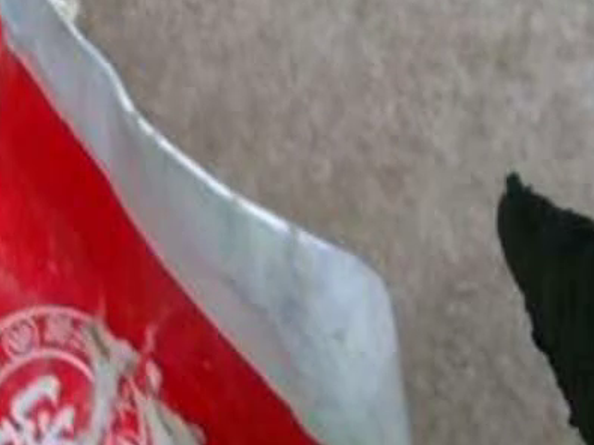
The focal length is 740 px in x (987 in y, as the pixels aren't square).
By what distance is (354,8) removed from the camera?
0.698ft

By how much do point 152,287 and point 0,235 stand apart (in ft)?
0.11

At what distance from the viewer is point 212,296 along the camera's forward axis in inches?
4.55

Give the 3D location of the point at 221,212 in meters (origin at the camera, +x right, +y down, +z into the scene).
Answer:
(-0.011, -0.001, 0.108)

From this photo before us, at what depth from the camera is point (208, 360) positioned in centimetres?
12.1

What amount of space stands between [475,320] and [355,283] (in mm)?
74

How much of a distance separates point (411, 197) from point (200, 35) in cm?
6.7

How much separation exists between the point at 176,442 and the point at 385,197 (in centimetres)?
8.5

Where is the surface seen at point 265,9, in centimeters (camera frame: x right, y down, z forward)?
(-1.0, -4.5, 21.1)

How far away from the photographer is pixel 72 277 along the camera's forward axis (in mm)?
130

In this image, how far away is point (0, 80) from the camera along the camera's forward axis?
0.14 metres

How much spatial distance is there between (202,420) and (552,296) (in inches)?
2.20

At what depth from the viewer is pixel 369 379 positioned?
0.11 m

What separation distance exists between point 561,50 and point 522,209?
3.65 inches

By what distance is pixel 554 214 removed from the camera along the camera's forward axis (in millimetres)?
121

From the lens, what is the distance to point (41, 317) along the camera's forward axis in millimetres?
128

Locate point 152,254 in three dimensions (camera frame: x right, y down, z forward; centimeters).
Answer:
(-2.5, 0.4, 12.3)

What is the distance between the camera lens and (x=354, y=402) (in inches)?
4.37
